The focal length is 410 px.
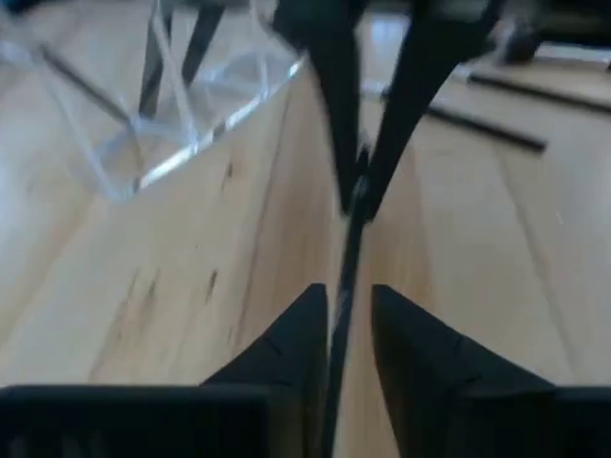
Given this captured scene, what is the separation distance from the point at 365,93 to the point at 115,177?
0.552 feet

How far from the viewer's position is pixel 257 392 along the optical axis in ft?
0.116

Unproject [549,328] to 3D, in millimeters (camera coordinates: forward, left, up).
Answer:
(152, -92, -37)

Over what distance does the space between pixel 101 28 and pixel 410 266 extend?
409mm

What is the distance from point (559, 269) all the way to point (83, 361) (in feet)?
0.645

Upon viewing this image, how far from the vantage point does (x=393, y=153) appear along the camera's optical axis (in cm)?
15.3

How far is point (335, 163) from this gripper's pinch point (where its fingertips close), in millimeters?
68

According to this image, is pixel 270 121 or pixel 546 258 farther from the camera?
pixel 270 121

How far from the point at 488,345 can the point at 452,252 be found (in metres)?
0.045

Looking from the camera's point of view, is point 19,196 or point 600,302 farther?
point 19,196

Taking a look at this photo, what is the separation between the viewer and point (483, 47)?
129 mm

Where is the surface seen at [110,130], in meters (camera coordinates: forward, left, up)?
(0.278, 0.131, 0.066)

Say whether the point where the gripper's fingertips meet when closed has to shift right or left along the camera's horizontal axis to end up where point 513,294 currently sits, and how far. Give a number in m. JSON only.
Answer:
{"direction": "right", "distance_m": 0.072}

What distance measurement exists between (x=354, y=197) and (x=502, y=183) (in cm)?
9.2

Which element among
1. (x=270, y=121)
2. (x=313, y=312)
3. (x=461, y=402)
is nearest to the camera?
(x=461, y=402)

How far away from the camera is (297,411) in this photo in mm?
50

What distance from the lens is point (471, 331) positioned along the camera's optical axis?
0.154 metres

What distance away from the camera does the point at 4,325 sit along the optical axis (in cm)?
17.6

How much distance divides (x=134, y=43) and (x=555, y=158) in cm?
35.8

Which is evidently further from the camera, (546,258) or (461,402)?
(546,258)

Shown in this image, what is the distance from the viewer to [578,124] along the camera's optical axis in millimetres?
236

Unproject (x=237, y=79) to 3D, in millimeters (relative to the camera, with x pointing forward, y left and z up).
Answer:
(308, 50, 111)

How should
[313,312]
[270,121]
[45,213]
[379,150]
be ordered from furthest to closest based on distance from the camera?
[270,121], [45,213], [379,150], [313,312]

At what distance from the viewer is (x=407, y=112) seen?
0.478 ft

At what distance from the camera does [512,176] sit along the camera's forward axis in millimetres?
211

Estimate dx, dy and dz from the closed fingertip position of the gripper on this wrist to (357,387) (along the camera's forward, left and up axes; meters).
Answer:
(0.035, -0.006, -0.036)

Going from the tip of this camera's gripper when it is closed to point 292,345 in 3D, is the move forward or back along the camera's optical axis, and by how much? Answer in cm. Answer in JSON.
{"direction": "back", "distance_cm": 3.9}
